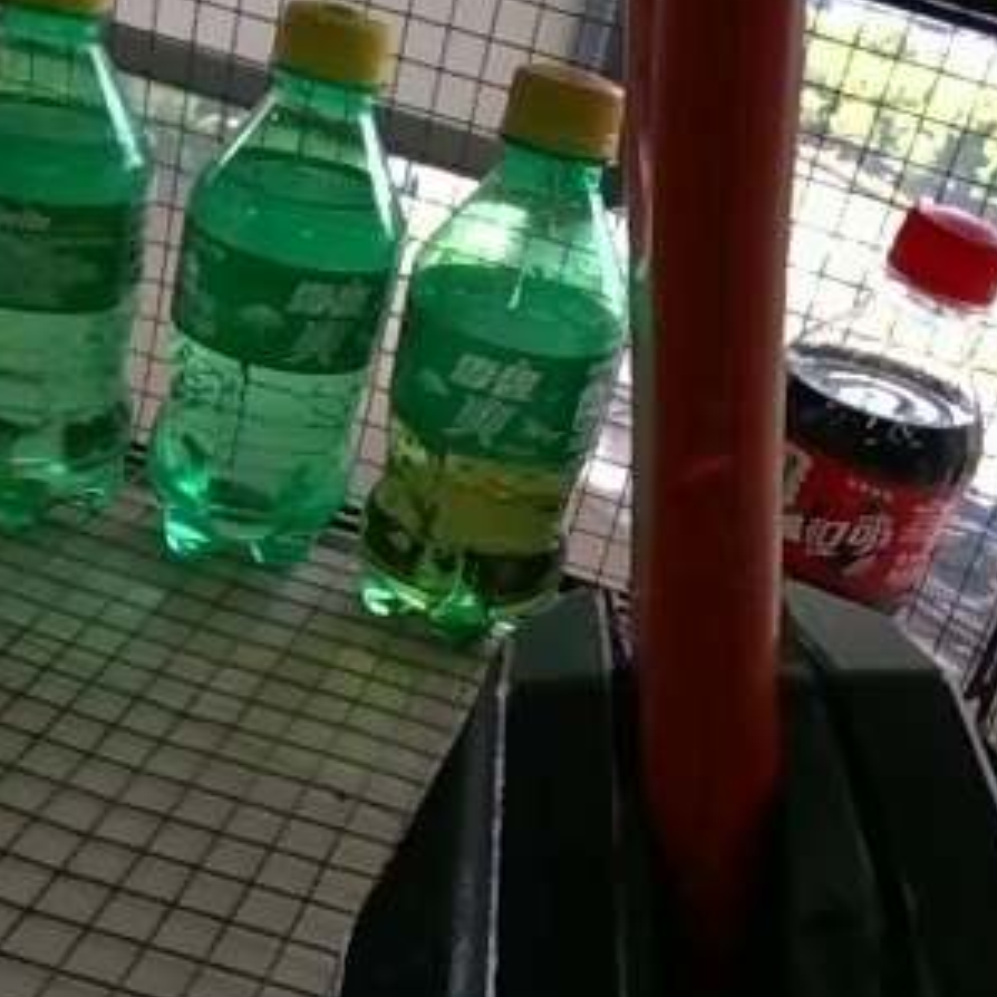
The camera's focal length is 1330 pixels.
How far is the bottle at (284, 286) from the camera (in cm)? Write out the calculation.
Physical size ~ 15.2 cm
Opposite edges: (241, 550), (331, 5)
Size in pixels = sqrt((331 - 241)**2 + (550 - 5)**2) = 552 px
Depth = focal length * physical size / size in pixels = 1330 * 15.2 / 552 = 36.6 cm
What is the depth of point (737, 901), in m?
0.067
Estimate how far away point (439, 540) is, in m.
0.368
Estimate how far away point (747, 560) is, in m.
0.064
